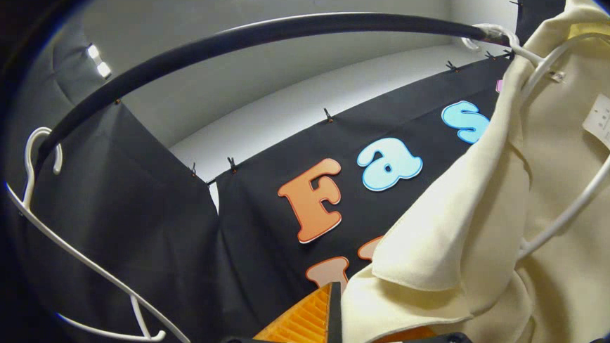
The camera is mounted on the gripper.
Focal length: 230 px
[request] whats closer to the camera the surface at 332,75 or the surface at 274,255
[reply] surface at 274,255
[request] I want the one farther from the camera, the surface at 177,195 or the surface at 300,41.
[reply] surface at 300,41
[request] How far into the scene is the surface at 245,227, counting from the camera? In centimeters, please. A rough figure will do. Number only.
[reply] 92
[request] distance camera the surface at 318,189
In centimeters, please. A rough figure will do. Number only.
[reply] 86
[request] Along the viewing direction, how far away is the surface at 175,226? In centimeters, please. A rough figure will do. Number only.
[reply] 72
[request] Find the distance between the surface at 318,189 and the surface at 300,41. In centimeters, please. A rough figure will do. Number only.
[reply] 154
[request] Measure how far the surface at 274,255 and the surface at 175,226 are from each other. In centimeters, please. A rough figure will do. Number only.
[reply] 40
